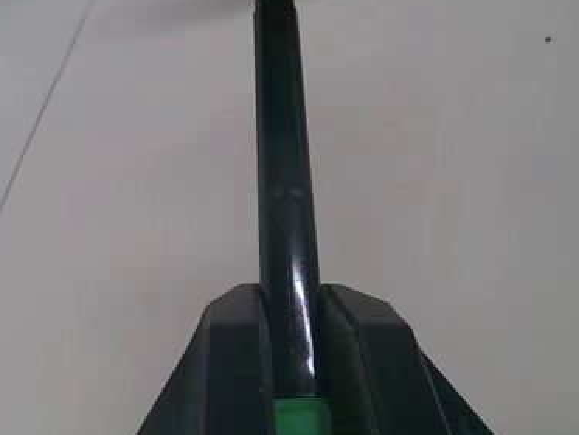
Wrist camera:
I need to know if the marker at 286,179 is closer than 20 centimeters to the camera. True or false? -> True
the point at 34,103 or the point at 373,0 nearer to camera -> The point at 373,0
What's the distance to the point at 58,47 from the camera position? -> 34.6 centimeters
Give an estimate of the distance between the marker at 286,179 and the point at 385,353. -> 4.2 centimeters
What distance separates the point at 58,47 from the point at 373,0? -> 18.6 centimeters
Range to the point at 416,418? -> 6.5 centimeters
